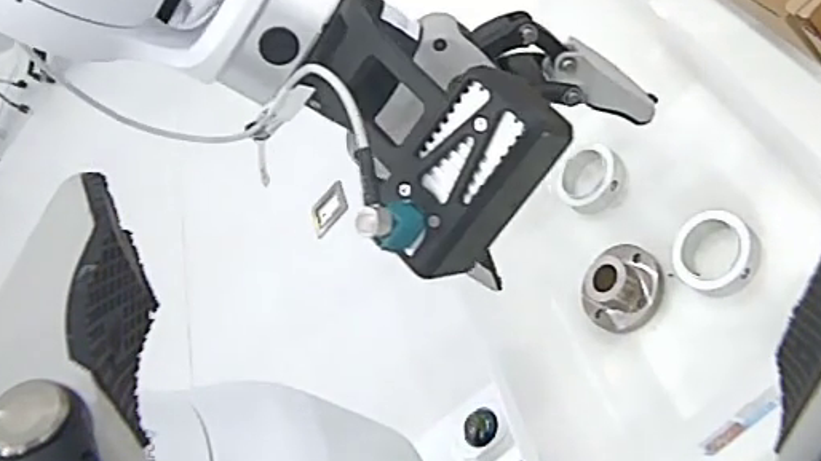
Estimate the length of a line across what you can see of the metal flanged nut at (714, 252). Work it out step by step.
Actual size ≈ 5.1 cm
Edge pixels: (701, 292), (728, 213)
Size in the image = √((728 − 701)² + (292 − 213)²) = 83 px
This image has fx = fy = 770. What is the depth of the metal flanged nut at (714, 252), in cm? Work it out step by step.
Depth = focal length × actual size ÷ size in the image = 770 × 5.1 ÷ 83 = 47.3 cm
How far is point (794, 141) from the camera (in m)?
0.45
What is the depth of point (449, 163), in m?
0.24
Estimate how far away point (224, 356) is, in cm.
217.2
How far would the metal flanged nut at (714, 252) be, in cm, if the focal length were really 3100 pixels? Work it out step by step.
Depth = focal length × actual size ÷ size in the image = 3100 × 5.1 ÷ 83 = 190.5 cm
